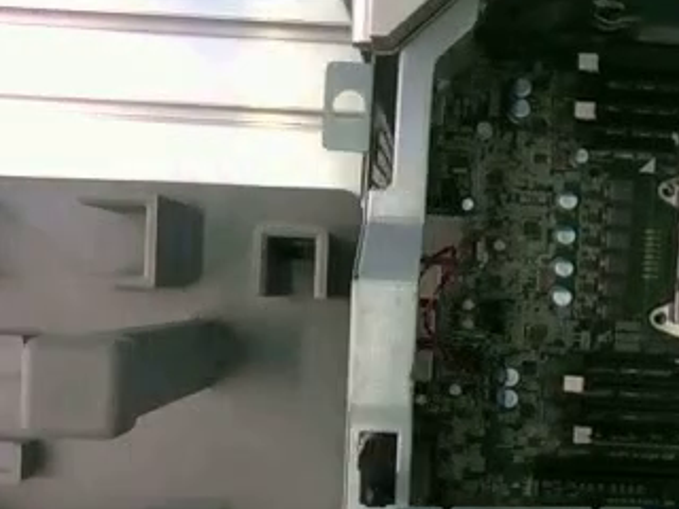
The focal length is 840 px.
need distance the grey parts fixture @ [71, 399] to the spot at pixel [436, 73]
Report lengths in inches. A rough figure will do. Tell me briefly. Somewhere around 6 inches.
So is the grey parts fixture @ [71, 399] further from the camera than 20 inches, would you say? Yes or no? No
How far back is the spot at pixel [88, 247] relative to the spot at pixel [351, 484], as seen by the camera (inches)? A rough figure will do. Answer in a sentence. It's 7 inches deeper.
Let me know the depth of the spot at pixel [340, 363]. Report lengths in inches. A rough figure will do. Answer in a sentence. It's 15 inches away.
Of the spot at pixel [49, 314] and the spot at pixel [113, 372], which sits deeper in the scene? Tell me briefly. The spot at pixel [49, 314], I'd say.
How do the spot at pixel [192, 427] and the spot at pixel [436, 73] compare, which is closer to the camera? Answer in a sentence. The spot at pixel [436, 73] is in front.
